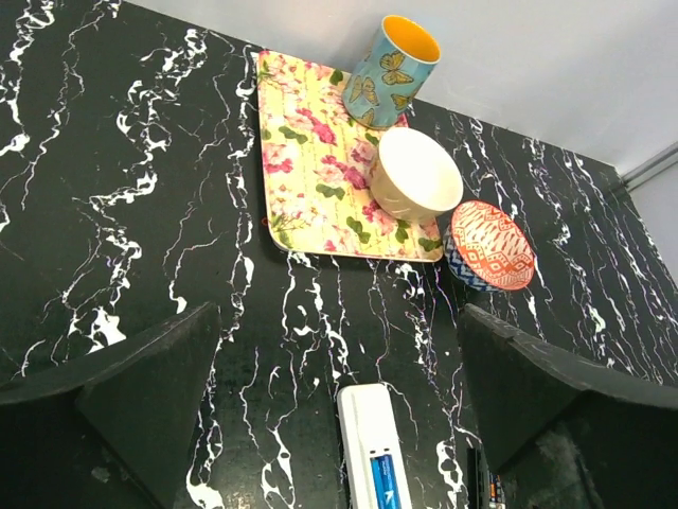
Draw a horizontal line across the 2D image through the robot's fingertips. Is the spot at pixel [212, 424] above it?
No.

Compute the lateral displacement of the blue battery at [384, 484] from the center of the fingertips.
Right: 3.7 centimeters.

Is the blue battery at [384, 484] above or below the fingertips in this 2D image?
Below.

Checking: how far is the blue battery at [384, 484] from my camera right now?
~33.0 centimeters.

